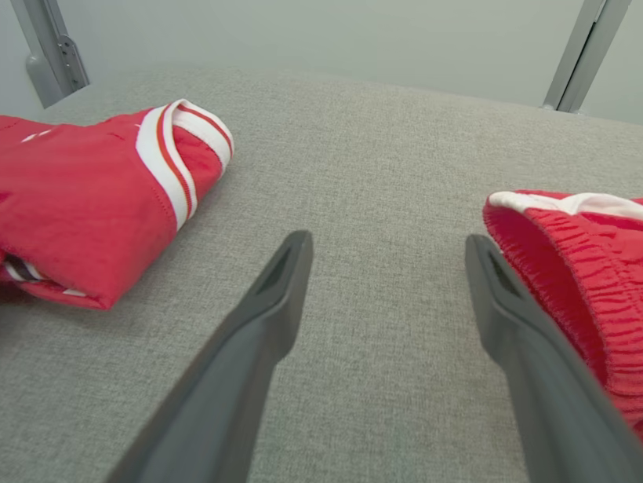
the surface at (x=517, y=296) depth (from camera): 8.0 centimeters
depth at the surface at (x=140, y=166): 20.0 centimeters
the surface at (x=550, y=418) range from camera: 5.7 centimeters
the surface at (x=180, y=175) vs the surface at (x=233, y=128) nearer: the surface at (x=180, y=175)
